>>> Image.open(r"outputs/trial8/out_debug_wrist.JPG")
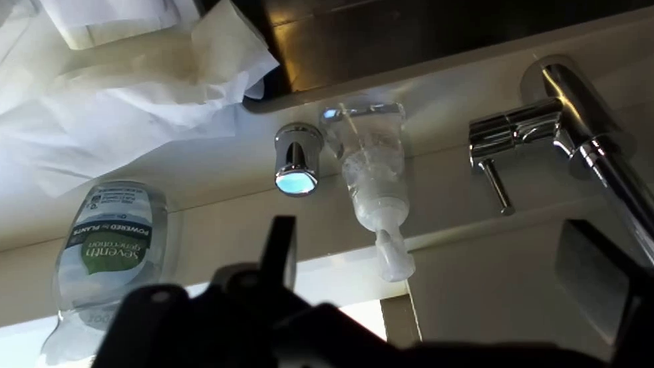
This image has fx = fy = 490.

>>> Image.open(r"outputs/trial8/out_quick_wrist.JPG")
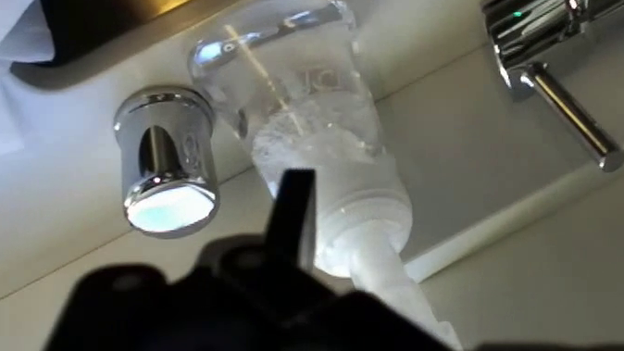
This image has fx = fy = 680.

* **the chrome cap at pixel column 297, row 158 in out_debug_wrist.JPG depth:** 44.6 centimeters
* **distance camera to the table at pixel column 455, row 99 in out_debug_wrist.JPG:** 46.6 centimeters
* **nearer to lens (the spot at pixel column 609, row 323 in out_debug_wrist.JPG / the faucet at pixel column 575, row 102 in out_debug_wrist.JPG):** the spot at pixel column 609, row 323 in out_debug_wrist.JPG
